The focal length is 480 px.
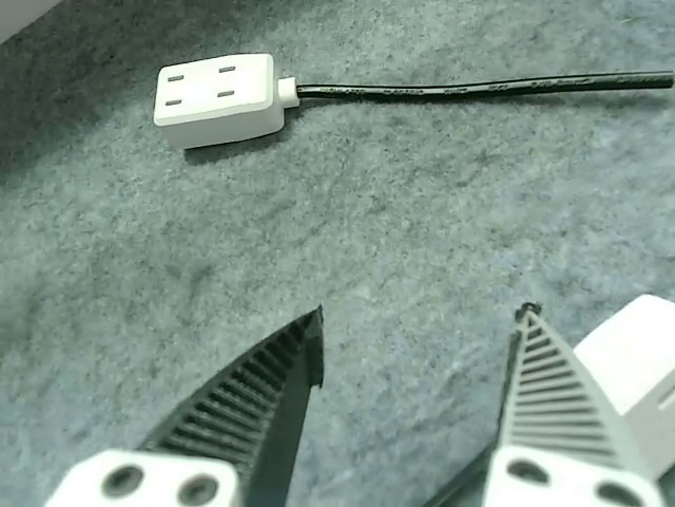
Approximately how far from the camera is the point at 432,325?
150 millimetres

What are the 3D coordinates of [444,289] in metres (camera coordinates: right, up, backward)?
(0.034, -0.012, -0.152)

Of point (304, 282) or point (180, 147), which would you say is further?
point (180, 147)

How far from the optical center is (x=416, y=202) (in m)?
0.166

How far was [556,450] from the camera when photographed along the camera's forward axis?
0.079 metres

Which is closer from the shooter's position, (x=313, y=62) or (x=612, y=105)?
(x=612, y=105)

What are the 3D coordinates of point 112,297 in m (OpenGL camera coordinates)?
(-0.090, -0.018, -0.191)

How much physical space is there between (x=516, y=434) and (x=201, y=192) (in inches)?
6.02

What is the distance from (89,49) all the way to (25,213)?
0.310 feet

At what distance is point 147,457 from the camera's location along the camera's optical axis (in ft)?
0.258

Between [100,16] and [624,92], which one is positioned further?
[100,16]

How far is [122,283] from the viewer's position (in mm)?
191

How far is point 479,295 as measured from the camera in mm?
149

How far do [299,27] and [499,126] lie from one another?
10.3cm

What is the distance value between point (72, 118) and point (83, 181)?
0.040 m

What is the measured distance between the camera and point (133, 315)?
7.26 inches

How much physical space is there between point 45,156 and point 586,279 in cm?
24.0

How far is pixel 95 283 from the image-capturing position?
0.195m

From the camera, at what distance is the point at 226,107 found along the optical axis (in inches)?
7.12

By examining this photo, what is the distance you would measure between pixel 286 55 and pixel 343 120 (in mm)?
47

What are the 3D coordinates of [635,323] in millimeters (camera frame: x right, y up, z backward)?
(71, -17, -113)

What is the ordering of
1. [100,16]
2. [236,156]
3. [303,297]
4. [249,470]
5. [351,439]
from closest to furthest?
[249,470]
[351,439]
[303,297]
[236,156]
[100,16]

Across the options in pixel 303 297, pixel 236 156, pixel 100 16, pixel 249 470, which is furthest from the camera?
pixel 100 16
